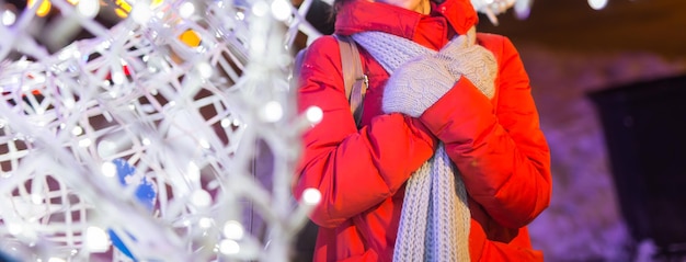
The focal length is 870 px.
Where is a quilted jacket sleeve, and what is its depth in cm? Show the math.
Pixel: (496, 140)
Edges: (481, 35), (518, 226)
Size in the image = √((518 − 481)² + (226 − 35)²) = 195 px
Real size ≈ 36.8 cm
Depth = focal length × real size ÷ size in the image = 870 × 36.8 ÷ 195 = 164.2 cm
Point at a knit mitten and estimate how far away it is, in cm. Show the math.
Pixel: (416, 86)
Edges: (382, 106), (446, 68)
Size in the image = √((446 − 382)² + (106 − 68)²) = 74 px
Real size ≈ 14.1 cm
Depth = focal length × real size ÷ size in the image = 870 × 14.1 ÷ 74 = 165.8 cm
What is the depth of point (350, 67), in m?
1.769
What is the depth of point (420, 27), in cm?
181.3
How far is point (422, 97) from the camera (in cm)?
164.1
